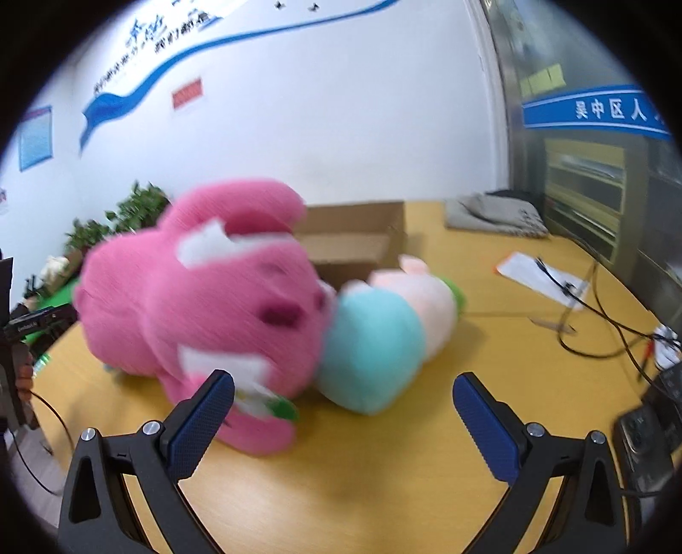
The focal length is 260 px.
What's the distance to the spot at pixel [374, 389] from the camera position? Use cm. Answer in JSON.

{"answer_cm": 18.9}

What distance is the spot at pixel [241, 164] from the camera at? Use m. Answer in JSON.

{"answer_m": 1.083}

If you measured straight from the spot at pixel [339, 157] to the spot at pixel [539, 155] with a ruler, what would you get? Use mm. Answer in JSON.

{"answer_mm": 820}

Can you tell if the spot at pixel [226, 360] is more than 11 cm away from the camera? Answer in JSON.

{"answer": true}

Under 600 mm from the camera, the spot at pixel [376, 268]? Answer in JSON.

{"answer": true}

